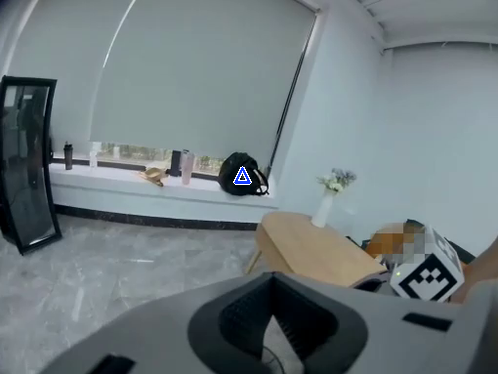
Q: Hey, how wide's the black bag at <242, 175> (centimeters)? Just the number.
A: 37.4
